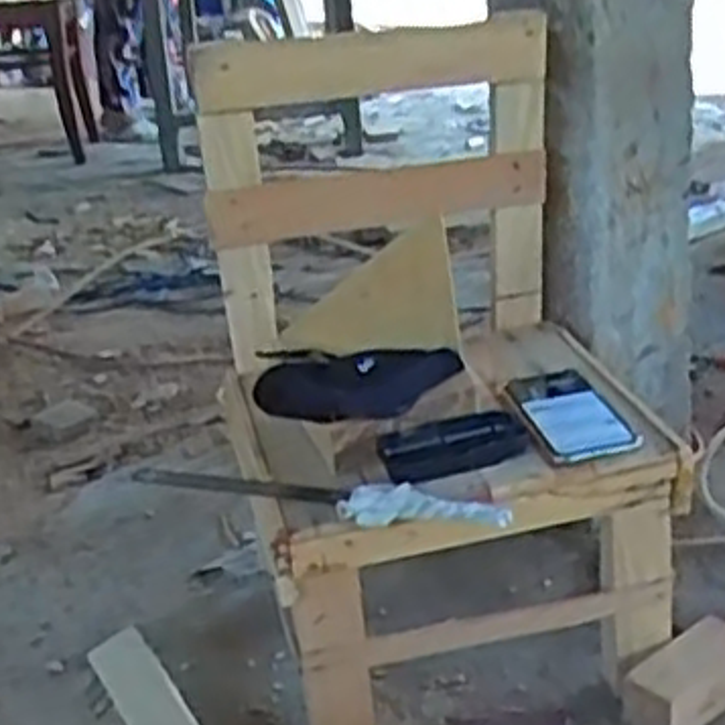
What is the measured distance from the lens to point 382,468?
904 millimetres

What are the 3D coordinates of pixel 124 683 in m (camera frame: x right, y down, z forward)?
(-0.191, 0.259, 0.958)

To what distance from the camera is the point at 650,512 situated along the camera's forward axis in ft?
2.966

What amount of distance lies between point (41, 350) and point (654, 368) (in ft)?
3.754

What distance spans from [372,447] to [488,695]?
0.258 metres

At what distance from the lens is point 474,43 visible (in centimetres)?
99.0

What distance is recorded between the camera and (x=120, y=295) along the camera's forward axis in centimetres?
232.1

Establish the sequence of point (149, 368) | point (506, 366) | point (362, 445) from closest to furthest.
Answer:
point (362, 445) < point (506, 366) < point (149, 368)

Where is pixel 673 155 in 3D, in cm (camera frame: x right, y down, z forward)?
(30.4, -20.2, 114.2)

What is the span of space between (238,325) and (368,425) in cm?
21.8

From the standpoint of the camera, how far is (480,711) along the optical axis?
976 millimetres

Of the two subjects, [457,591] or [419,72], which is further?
[457,591]

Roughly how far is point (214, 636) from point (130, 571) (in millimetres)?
157

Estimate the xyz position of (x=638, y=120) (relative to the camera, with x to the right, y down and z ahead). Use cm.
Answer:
(26.0, -22.7, 110.1)

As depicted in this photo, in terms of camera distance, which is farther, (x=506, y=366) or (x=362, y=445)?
(x=506, y=366)

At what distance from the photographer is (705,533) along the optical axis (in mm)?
1213

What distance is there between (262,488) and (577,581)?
0.414m

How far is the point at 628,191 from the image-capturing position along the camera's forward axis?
111.7 cm

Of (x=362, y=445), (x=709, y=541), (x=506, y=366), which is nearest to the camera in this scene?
(x=362, y=445)

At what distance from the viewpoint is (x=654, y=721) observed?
919 millimetres

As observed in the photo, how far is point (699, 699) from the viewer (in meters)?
0.925

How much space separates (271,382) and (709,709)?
442 mm

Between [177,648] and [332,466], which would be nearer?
[332,466]
